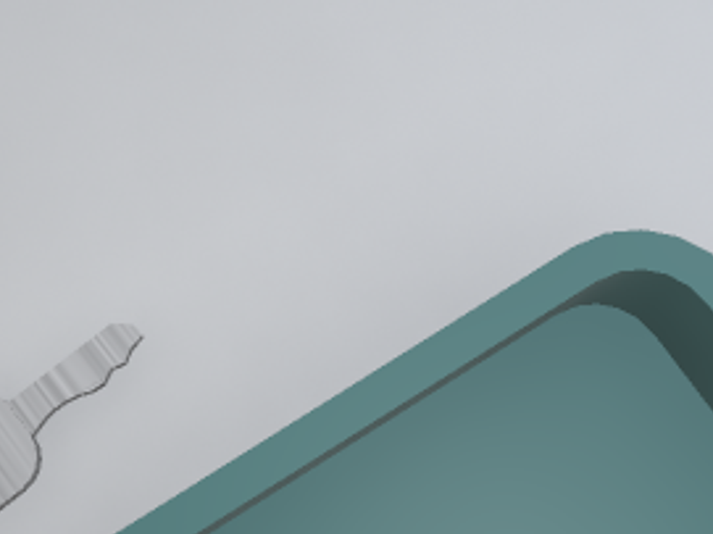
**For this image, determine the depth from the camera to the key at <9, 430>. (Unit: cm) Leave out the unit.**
15.7

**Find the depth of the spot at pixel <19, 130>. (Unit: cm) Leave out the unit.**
17.8

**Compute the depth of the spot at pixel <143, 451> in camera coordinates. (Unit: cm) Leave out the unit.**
16.2

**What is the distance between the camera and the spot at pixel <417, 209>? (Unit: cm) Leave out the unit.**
18.0

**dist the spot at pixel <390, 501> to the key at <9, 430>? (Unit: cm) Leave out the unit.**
6.8

